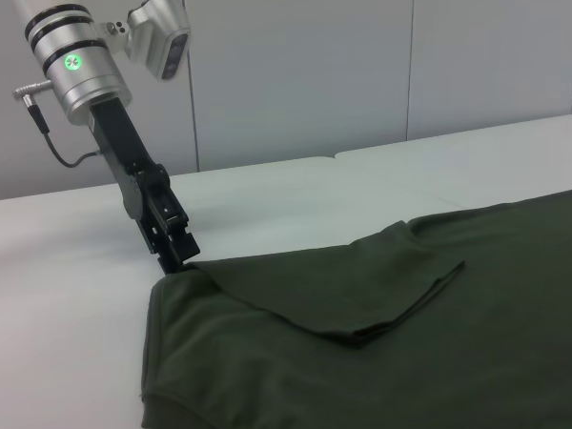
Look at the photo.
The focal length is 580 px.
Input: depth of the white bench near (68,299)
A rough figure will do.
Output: 50 centimetres
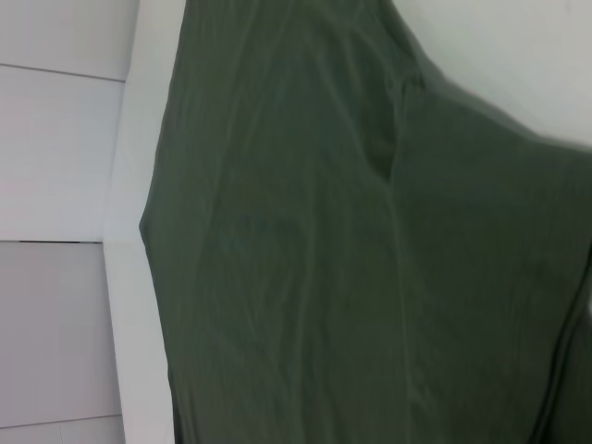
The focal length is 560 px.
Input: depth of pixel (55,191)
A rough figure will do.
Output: 110 centimetres
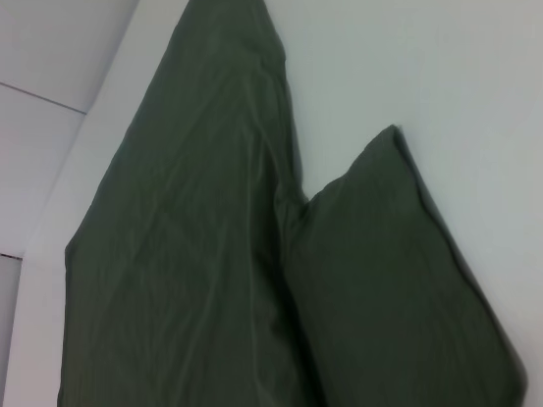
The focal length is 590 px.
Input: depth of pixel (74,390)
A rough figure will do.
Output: 67 centimetres
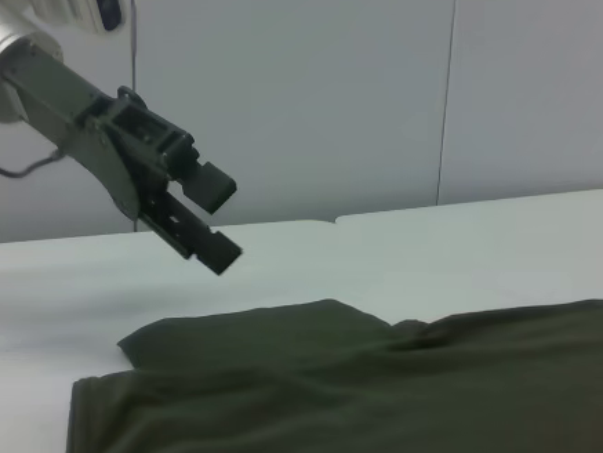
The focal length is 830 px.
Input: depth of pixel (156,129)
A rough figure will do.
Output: 48 centimetres
